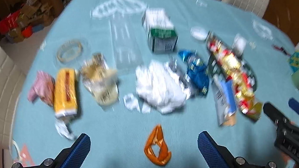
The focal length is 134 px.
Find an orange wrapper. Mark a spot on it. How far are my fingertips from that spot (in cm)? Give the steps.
Where the fingertips would meet: pixel (143, 130), depth ≈ 13.1 cm
Orange wrapper: pixel (157, 147), depth ≈ 16.7 cm
Ahead = object depth − fingertip depth = 16.7 − 13.1 = 3.6 cm
Right of the fingertips ≈ 1.8 cm
Down from the fingertips ≈ 3.3 cm
Distance = √(ahead² + right² + down²) = √(3.6² + 1.8² + 3.3²) = 5.2 cm
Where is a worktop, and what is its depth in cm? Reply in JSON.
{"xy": [187, 6], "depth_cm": 32.8}
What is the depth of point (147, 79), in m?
0.180
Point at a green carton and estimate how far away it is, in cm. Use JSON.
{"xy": [161, 33], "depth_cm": 20.4}
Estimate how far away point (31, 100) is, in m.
0.181
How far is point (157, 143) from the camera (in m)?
0.165
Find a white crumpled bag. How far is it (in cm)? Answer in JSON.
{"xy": [159, 87], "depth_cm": 17.5}
